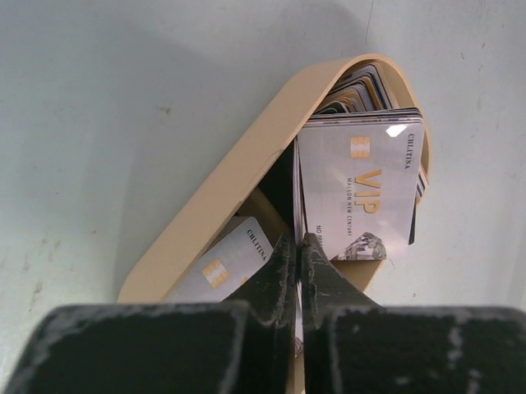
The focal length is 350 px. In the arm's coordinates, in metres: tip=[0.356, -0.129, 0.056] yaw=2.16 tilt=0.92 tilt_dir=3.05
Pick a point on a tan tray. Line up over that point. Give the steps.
Tan tray: at (179, 246)
Going straight down, the gripper lands at: (247, 219)
Offset right in the picture ≈ -0.044 m
Offset up in the picture ≈ 0.001 m
Picture right, in the arm's axes = (cos(yaw), sin(yaw)) = (cos(2.16), sin(2.16)) = (-0.556, 0.831)
Picture up, in the arm's axes = (-sin(yaw), cos(yaw)) = (-0.831, -0.556)
Move = offset right × picture right + offset up × picture up = -0.044 × (-0.556, 0.831) + 0.001 × (-0.831, -0.556) = (0.024, -0.037) m
Goal = tip + move = (0.356, -0.129) + (0.024, -0.037) = (0.380, -0.166) m
Length of the move = √(0.024² + (-0.037)²) = 0.044 m
Lined up to begin with (within 0.02 m)? 0.044 ≥ 0.02, so no
